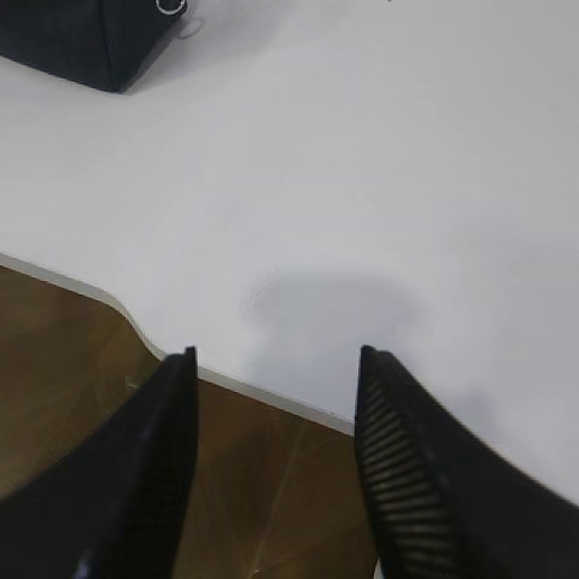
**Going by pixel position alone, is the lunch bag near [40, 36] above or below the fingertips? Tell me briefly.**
In the picture, the lunch bag near [40, 36] is above the fingertips.

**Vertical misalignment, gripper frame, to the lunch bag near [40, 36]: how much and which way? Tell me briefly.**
A correction of 0.046 meters up.

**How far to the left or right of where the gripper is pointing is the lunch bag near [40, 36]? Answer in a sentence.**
My estimate is 0.166 meters to the left.

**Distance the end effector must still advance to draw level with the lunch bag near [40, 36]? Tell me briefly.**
About 0.372 meters along the axis.

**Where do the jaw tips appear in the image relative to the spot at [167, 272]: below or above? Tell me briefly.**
The jaw tips appear below the spot at [167, 272] in the image.

